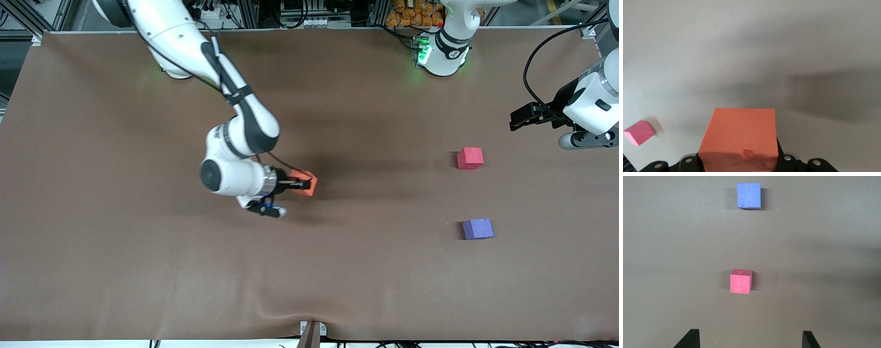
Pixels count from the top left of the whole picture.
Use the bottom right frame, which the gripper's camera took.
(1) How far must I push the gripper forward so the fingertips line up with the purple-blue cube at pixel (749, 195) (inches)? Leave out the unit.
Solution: 12.5
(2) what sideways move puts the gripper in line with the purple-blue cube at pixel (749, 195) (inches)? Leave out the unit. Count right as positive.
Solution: -1.0
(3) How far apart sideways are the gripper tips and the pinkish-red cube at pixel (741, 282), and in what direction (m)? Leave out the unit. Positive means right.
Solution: -0.054
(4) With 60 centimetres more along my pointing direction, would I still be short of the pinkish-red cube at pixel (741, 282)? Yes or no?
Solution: no
